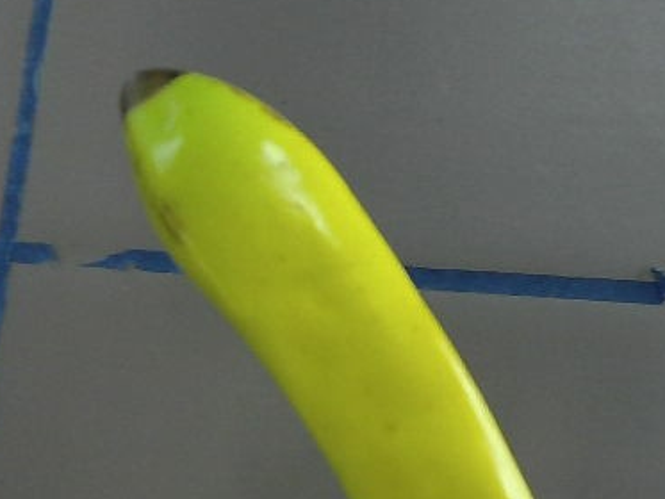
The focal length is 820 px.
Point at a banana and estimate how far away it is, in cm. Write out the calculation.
Position in the image: (259, 220)
Edges: (310, 429), (453, 348)
Apparent size = √((453 − 310)² + (429 − 348)²) = 164 px
True size ≈ 2.3 cm
Distance = focal length × true size ÷ apparent size = 820 × 2.3 ÷ 164 = 11.5 cm
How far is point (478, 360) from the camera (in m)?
0.36
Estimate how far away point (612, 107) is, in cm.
37.3
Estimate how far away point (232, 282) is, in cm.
11.1
